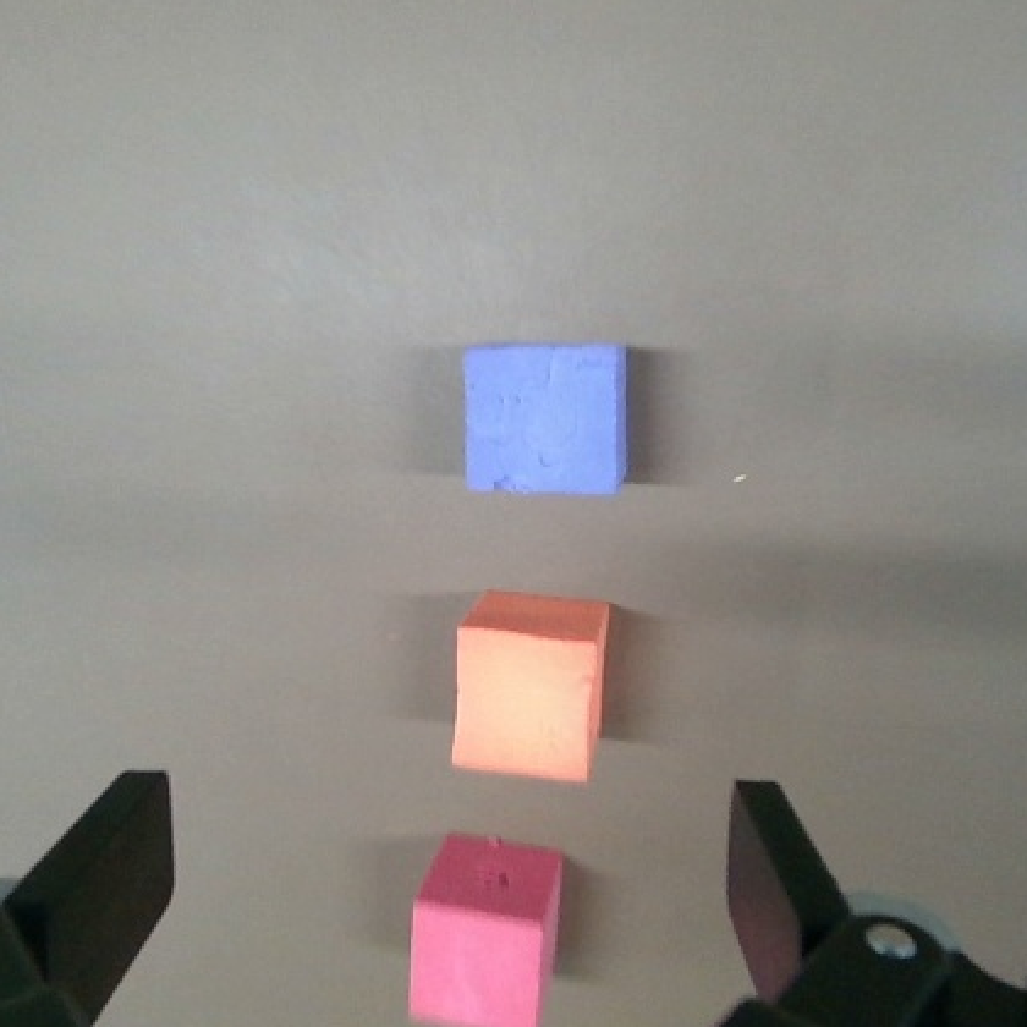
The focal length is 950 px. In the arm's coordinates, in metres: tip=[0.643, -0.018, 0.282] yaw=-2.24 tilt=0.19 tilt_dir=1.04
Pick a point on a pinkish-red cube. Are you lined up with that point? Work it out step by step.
Pinkish-red cube: pixel (487, 962)
Spot straight below the gripper: (600, 540)
Gap right in the picture ~ -0.047 m
Gap up in the picture ~ -0.180 m
Picture right, in the arm's axes = (cos(yaw), sin(yaw)) = (cos(-2.24), sin(-2.24)) = (-0.620, -0.784)
Picture up, in the arm's axes = (-sin(yaw), cos(yaw)) = (0.784, -0.620)
Move = gap right * picture right + gap up * picture up = -0.047 * (-0.620, -0.784) + (-0.180) * (0.784, -0.620) = (-0.112, 0.148) m
New position = tip + move = (0.643, -0.018) + (-0.112, 0.148) = (0.531, 0.130) m
Length of the move = sqrt((-0.112)**2 + 0.148**2) = 0.186 m
Lined up (within 0.02 m)? 0.186 >= 0.02, so no
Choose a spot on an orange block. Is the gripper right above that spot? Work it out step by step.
Orange block: pixel (534, 685)
Spot straight below the gripper: (600, 540)
Gap right in the picture ~ -0.019 m
Gap up in the picture ~ -0.043 m
Picture right, in the arm's axes = (cos(yaw), sin(yaw)) = (cos(-2.24), sin(-2.24)) = (-0.620, -0.784)
Picture up, in the arm's axes = (-sin(yaw), cos(yaw)) = (0.784, -0.620)
Move = gap right * picture right + gap up * picture up = -0.019 * (-0.620, -0.784) + (-0.043) * (0.784, -0.620) = (-0.022, 0.042) m
New position = tip + move = (0.643, -0.018) + (-0.022, 0.042) = (0.621, 0.024) m
Length of the move = sqrt((-0.022)**2 + 0.042**2) = 0.047 m
Lined up (within 0.02 m)? 0.047 >= 0.02, so no
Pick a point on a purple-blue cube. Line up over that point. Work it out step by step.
Purple-blue cube: pixel (548, 424)
Spot straight below the gripper: (600, 540)
Gap right in the picture ~ -0.014 m
Gap up in the picture ~ 0.058 m
Picture right, in the arm's axes = (cos(yaw), sin(yaw)) = (cos(-2.24), sin(-2.24)) = (-0.620, -0.784)
Picture up, in the arm's axes = (-sin(yaw), cos(yaw)) = (0.784, -0.620)
Move = gap right * picture right + gap up * picture up = -0.014 * (-0.620, -0.784) + 0.058 * (0.784, -0.620) = (0.054, -0.025) m
New position = tip + move = (0.643, -0.018) + (0.054, -0.025) = (0.697, -0.043) m
Length of the move = sqrt(0.054**2 + (-0.025)**2) = 0.060 m
Already lined up (within 0.02 m)? 0.060 >= 0.02, so no
